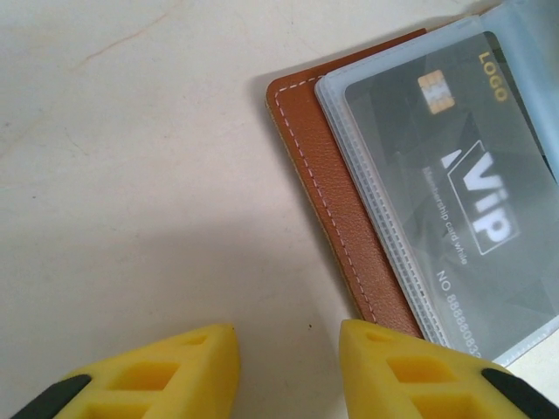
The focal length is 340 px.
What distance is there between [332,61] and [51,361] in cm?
10.8

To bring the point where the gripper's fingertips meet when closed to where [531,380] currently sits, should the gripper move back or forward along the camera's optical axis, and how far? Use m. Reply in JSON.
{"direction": "forward", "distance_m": 0.020}

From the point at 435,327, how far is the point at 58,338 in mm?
98

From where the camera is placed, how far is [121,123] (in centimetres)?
8.9

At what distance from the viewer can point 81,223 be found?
0.086m

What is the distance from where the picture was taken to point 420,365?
0.231 ft

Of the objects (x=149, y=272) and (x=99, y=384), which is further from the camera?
(x=149, y=272)

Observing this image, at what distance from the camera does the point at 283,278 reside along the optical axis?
9.7 cm

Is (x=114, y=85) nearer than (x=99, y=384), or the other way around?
(x=99, y=384)

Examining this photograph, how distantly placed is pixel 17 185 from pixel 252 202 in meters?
0.058

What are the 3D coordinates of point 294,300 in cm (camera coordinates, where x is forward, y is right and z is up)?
(9.7, 0.4, -2.6)

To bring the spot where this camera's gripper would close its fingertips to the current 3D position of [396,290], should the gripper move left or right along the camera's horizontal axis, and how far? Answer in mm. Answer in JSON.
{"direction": "right", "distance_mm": 31}

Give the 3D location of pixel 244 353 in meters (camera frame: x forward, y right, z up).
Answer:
(0.093, -0.010, -0.039)

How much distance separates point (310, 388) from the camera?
0.097 metres

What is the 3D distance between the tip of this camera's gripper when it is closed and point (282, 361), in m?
0.008

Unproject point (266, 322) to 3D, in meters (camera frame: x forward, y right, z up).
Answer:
(0.095, -0.004, -0.031)

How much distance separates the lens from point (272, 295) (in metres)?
0.096

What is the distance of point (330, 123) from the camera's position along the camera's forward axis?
94mm

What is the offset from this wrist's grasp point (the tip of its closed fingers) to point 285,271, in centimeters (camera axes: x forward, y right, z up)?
(0.3, 0.0, 1.7)

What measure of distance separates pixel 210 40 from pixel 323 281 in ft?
0.247

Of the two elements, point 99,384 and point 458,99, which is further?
point 458,99

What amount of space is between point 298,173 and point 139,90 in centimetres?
4.8

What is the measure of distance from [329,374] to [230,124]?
0.251 feet

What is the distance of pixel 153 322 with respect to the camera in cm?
8.8

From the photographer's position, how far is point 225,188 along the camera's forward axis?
0.309 ft
